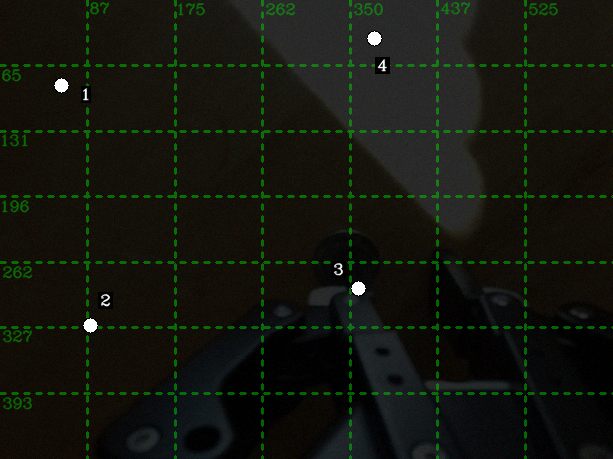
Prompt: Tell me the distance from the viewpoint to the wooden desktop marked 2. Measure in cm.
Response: 18.5

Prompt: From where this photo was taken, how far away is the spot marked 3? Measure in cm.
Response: 13.5

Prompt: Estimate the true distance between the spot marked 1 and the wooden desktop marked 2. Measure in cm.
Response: 9.0

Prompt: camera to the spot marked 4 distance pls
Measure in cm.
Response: 14.5

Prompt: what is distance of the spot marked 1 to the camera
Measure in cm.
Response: 15.3

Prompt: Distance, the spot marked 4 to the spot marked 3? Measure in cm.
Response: 7.7

